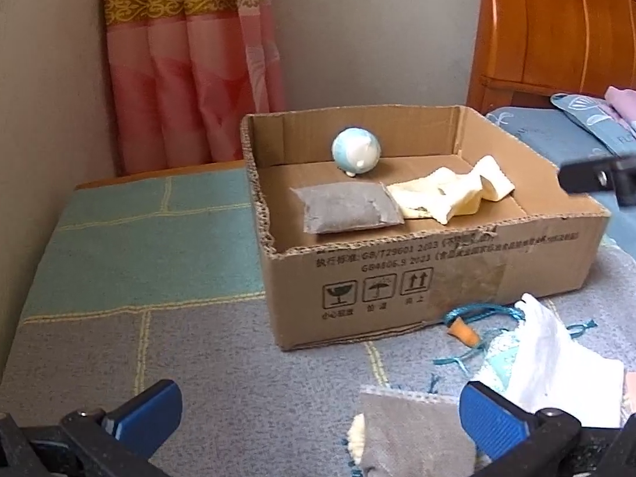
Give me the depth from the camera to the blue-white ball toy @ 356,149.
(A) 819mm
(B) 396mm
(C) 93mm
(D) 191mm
B
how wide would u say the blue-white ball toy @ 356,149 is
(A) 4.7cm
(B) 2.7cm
A
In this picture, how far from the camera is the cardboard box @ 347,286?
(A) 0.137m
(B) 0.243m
B
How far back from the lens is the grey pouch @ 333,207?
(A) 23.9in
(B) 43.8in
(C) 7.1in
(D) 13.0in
D
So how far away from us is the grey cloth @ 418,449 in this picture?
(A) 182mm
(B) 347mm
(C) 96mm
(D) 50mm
A
